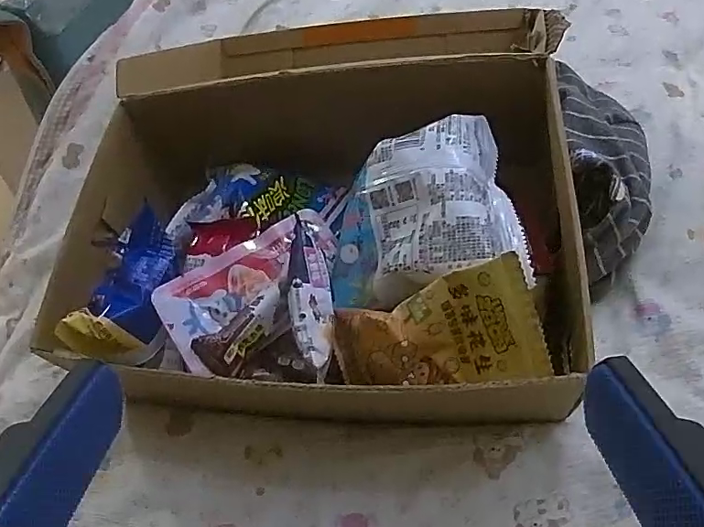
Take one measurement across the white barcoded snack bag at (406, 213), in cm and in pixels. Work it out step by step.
True size ≈ 8.6 cm
Edges: (341, 223), (508, 198)
Size in pixels = √((508 − 341)² + (223 − 198)²) = 169 px
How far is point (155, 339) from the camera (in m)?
0.297
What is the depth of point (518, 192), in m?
0.357
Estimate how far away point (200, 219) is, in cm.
33.5
